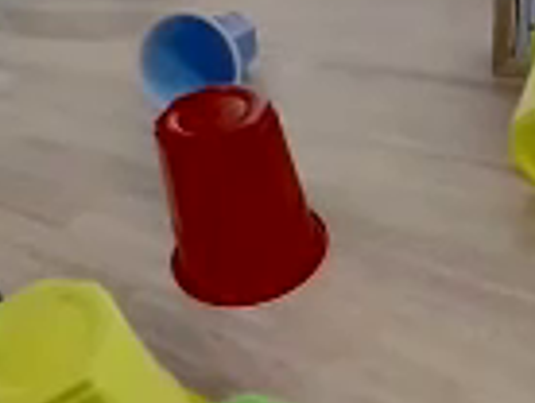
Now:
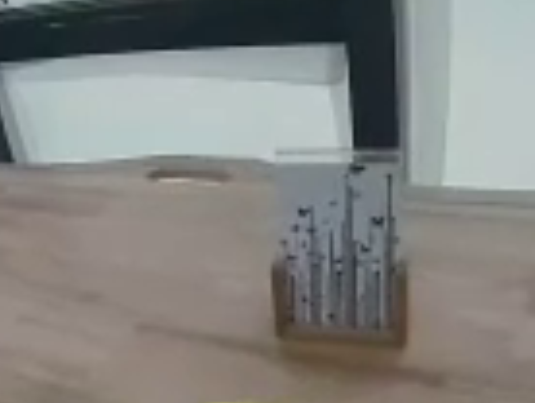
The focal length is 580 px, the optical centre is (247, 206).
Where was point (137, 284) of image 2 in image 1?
[316, 33]
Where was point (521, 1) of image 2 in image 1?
out of view
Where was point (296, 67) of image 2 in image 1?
out of view
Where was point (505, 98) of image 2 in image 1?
out of view
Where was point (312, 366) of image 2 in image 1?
out of view
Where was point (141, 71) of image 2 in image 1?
out of view
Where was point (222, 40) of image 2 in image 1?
out of view
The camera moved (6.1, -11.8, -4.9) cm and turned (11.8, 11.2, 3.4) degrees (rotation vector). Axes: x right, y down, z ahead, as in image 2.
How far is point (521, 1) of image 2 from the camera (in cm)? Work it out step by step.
In image 1: out of view, so can't triangulate
Depth ≈ 79.9 cm
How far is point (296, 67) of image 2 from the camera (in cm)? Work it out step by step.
In image 1: out of view, so can't triangulate
Depth ≈ 96.2 cm
